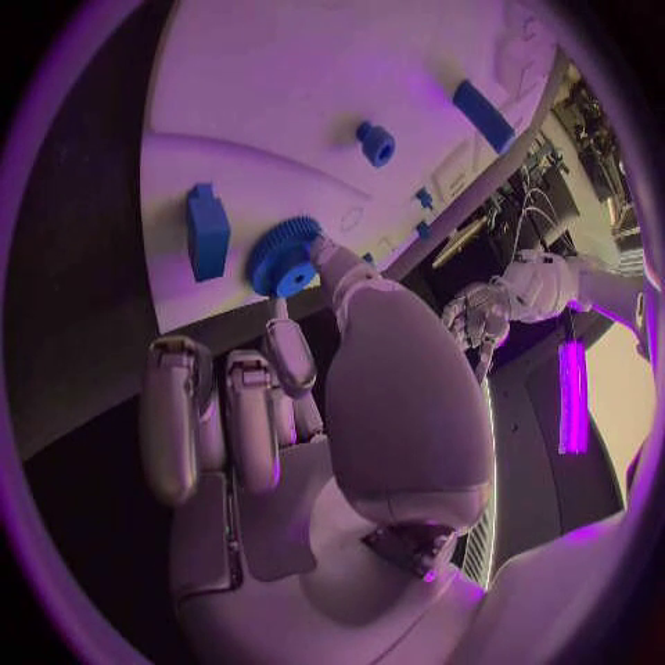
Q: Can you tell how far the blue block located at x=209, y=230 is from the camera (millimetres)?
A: 52 millimetres
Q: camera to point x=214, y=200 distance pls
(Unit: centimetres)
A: 5.7 centimetres
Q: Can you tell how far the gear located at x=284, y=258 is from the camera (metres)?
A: 0.113 metres
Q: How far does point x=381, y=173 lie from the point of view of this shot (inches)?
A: 4.4 inches
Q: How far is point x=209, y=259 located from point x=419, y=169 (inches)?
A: 6.8 inches
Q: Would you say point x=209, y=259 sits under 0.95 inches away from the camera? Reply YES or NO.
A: NO
